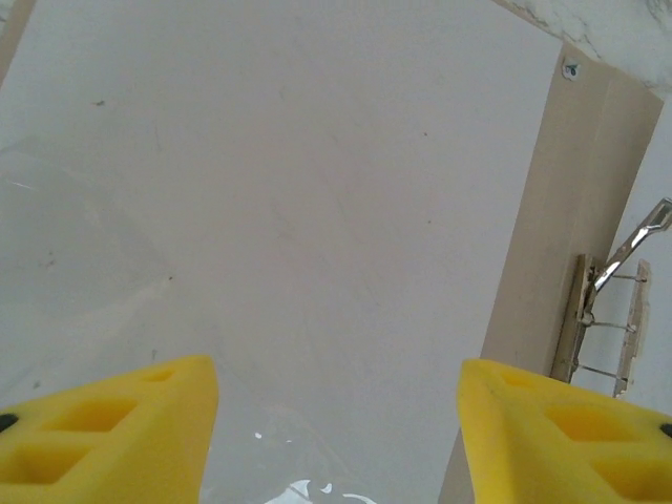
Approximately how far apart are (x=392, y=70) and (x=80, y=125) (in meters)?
0.126

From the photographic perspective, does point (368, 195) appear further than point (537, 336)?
No

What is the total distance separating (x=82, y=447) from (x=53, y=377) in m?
0.104

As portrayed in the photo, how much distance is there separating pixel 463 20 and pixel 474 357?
0.162 m

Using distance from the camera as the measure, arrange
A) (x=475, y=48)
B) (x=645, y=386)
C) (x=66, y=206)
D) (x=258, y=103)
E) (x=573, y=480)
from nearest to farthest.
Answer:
(x=573, y=480)
(x=66, y=206)
(x=258, y=103)
(x=475, y=48)
(x=645, y=386)

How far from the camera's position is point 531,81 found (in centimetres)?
20.9

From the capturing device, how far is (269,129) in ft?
0.538

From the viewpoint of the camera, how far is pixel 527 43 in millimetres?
208

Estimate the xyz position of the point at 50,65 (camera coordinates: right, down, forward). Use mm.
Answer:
(-97, -63, 139)

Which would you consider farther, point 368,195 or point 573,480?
point 368,195

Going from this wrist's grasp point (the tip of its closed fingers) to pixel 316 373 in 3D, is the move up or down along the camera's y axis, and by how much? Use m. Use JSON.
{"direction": "down", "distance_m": 0.022}

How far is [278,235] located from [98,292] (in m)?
0.068

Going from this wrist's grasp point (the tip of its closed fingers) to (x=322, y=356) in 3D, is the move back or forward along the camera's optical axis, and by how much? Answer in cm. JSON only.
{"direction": "forward", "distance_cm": 7.7}

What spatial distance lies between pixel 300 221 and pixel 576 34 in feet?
0.612

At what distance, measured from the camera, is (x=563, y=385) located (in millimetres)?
76

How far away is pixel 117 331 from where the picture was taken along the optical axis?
146 mm

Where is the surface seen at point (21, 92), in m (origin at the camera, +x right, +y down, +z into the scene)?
(-0.105, -0.053, 0.136)

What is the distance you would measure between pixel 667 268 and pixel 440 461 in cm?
18.3

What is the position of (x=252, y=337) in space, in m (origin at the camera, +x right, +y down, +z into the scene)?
(-0.032, 0.035, 0.163)

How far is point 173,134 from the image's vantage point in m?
0.152

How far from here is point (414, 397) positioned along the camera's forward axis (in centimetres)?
18.7

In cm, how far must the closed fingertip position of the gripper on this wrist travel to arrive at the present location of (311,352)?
7.7

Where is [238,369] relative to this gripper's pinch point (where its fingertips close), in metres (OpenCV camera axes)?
(-0.038, 0.017, 0.066)

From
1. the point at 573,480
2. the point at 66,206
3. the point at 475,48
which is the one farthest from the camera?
the point at 475,48

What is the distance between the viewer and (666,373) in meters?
0.246

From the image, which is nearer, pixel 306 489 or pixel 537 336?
pixel 306 489

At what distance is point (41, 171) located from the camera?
138 millimetres
